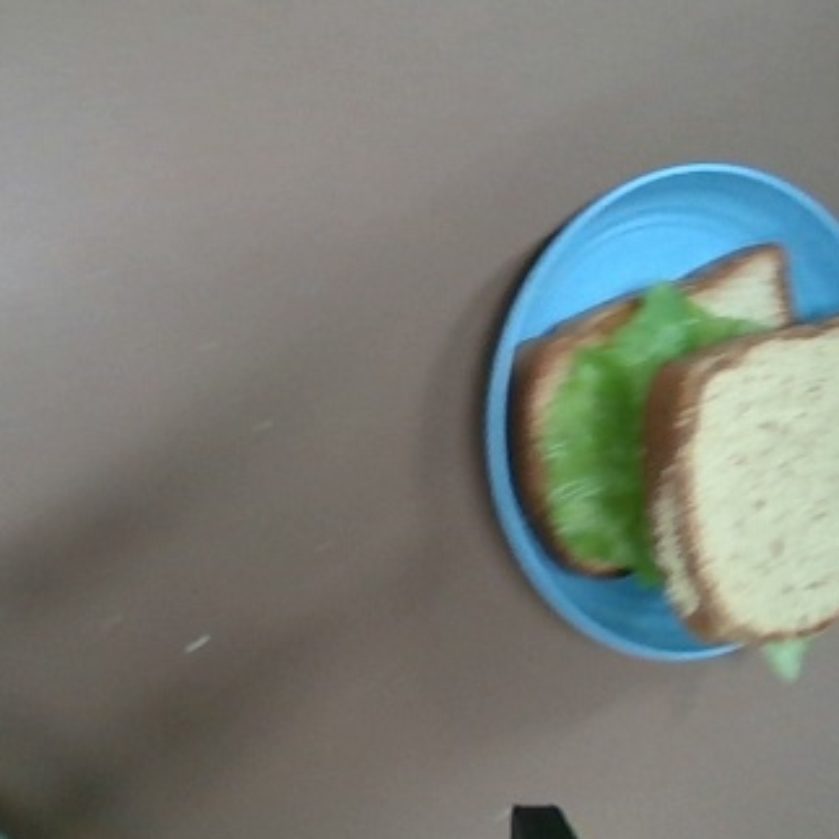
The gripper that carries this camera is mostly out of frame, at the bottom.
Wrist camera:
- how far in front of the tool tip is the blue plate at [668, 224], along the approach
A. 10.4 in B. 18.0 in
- A
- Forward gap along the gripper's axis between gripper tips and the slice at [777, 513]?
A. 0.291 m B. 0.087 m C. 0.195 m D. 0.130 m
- C
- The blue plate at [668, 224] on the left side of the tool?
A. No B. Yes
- A
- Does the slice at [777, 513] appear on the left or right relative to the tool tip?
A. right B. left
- A
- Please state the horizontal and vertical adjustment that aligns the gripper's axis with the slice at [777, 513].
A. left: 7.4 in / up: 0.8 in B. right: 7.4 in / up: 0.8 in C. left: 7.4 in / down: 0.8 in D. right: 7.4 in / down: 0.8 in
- B
